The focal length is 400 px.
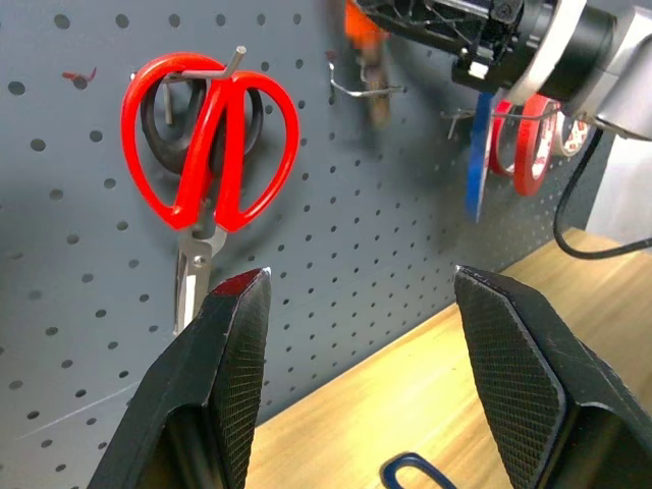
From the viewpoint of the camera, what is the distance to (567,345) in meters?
0.07

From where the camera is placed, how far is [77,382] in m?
0.25

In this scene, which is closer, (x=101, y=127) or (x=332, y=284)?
(x=101, y=127)

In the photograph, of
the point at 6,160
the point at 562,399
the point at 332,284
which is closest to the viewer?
the point at 562,399

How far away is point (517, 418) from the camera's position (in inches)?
2.84

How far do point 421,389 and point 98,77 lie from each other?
34.4cm

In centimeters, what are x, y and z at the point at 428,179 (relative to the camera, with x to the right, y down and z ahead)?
(9.6, -6.2, 37.3)

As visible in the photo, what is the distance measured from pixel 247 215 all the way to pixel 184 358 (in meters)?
0.16

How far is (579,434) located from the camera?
0.06 m

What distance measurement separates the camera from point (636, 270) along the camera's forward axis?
1.764 ft

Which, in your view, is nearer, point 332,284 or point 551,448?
point 551,448

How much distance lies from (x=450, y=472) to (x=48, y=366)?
0.29 m

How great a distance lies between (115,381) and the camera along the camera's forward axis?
268 millimetres

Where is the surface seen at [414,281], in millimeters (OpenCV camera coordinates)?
(96, 38, 435)

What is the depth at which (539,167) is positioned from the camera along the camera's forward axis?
0.39 meters

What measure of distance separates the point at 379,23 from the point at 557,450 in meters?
0.23

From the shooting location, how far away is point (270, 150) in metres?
0.26

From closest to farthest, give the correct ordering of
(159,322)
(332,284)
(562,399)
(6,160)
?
(562,399), (6,160), (159,322), (332,284)

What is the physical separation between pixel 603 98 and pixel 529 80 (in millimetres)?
38

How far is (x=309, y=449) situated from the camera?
32.1cm

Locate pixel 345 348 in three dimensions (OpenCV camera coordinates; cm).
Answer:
(2.1, 10.4, 40.5)

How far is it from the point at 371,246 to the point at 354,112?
0.13 meters
